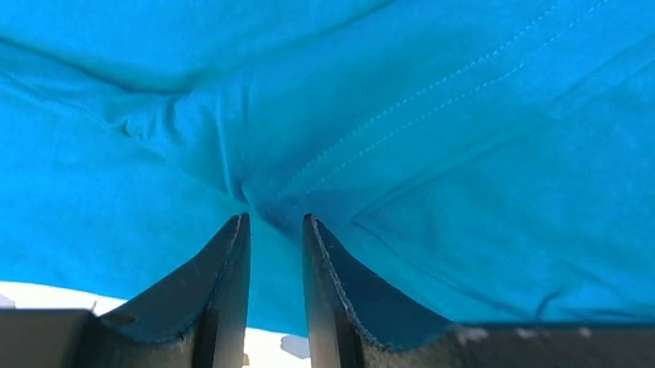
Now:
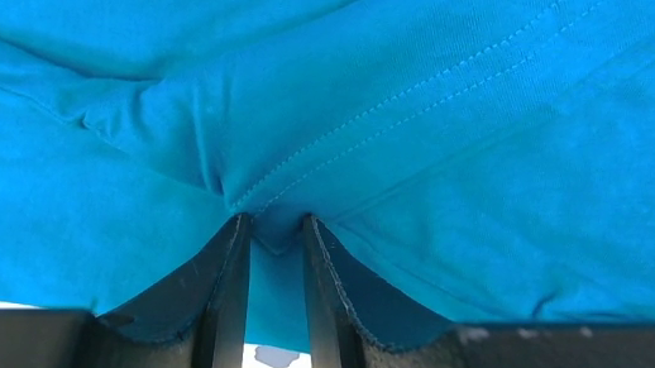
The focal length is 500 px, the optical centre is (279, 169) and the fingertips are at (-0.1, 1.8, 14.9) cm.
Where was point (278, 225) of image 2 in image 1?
[296, 223]
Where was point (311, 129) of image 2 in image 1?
[323, 135]
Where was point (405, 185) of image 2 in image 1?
[412, 185]
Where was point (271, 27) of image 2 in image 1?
[287, 44]
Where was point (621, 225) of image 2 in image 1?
[624, 225]
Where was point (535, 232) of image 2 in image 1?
[539, 231]
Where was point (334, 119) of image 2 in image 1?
[344, 125]
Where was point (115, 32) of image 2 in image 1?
[154, 53]
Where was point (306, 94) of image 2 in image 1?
[317, 104]
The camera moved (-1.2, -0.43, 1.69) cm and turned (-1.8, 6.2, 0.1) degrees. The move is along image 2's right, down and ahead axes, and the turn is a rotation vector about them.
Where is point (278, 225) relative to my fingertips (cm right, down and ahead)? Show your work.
Same point in image 1: (296, 223)
Lens distortion: small
Corrected for the turn = (296, 223) rotated by (1.8, -6.2, -0.1) degrees = (242, 207)
Disparity in x = 242 - 278 = -36 px
Pixels from centre = 242 - 279 = -37 px
Depth = (focal length * move right - pixels from centre * move ahead) / disparity = (500 * (-1.2) - (-37) * 1.69) / (-36) = (-600 - (-62.53)) / (-36) = -537.47 / (-36) = 14.9 cm
Right of the camera = (x - centre x) * depth / focal length = (278 - 279) * 14.9 / 500 = 0.0 cm
Down from the camera = (y - centre y) * depth / focal length = (225 - 169) * 14.9 / 500 = 1.7 cm
From the fingertips = (right, down, depth) - fingertips = (0.0, 1.7, 14.9) - (-0.1, 1.8, 14.9) = (0.1, -0.1, 0.0) cm
Is that point where the fingertips would close? yes
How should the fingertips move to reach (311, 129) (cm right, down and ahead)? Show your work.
Same point in image 1: (323, 135)
Lens distortion: small
Corrected for the turn = (323, 135) rotated by (1.8, -6.2, -0.1) degrees = (269, 119)
Disparity in x = 269 - 311 = -42 px
Pixels from centre = 269 - 279 = -10 px
Depth = (focal length * move right - pixels from centre * move ahead) / disparity = (500 * (-1.2) - (-10) * 1.69) / (-42) = (-600 - (-16.9)) / (-42) = -583.1 / (-42) = 13.9 cm
Right of the camera = (x - centre x) * depth / focal length = (311 - 279) * 13.9 / 500 = 0.9 cm
Down from the camera = (y - centre y) * depth / focal length = (129 - 169) * 13.9 / 500 = -1.1 cm
From the fingertips = (right, down, depth) - fingertips = (0.9, -1.1, 13.9) - (-0.1, 1.8, 14.9) = (1.0, -2.9, -1.0) cm
Is that point where the fingertips would close? no
